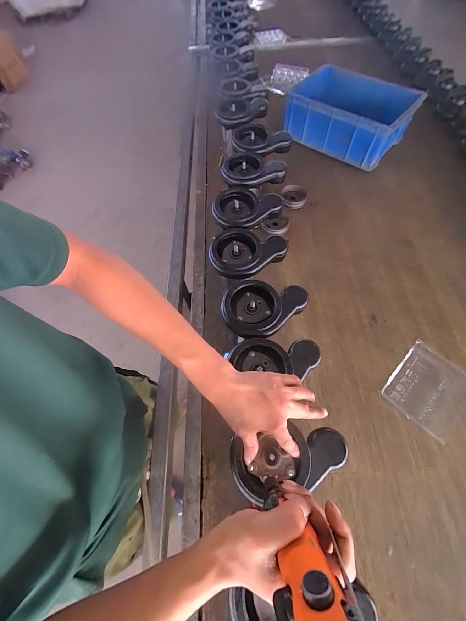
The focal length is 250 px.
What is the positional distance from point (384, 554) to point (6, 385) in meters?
0.653

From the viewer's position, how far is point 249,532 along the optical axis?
20.4 centimetres

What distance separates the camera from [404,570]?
439 mm

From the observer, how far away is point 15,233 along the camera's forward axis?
237 mm

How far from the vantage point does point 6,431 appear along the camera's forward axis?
0.720ft

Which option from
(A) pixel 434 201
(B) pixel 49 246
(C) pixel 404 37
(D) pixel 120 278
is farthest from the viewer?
(C) pixel 404 37

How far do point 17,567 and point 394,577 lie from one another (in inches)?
22.75

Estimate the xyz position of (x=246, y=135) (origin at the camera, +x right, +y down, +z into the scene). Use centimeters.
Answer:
(4.1, -52.3, 73.8)

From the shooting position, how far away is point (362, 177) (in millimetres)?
936

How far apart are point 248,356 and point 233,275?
17.4 cm

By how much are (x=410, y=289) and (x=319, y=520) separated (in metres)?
0.668

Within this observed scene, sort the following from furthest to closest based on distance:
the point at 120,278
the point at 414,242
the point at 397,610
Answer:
1. the point at 414,242
2. the point at 397,610
3. the point at 120,278

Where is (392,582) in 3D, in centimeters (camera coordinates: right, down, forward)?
(28.0, 48.0, 43.5)

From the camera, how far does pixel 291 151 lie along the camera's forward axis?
0.926 meters

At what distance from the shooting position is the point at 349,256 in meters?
0.753

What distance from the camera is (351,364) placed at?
0.602 meters

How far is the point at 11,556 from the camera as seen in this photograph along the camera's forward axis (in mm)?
233

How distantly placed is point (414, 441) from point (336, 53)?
1.985 m

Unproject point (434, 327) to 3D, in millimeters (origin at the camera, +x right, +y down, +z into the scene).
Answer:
(518, 43, 633)

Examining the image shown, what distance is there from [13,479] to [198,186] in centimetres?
92.8

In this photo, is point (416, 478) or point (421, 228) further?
point (421, 228)

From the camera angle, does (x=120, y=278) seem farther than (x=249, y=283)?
No
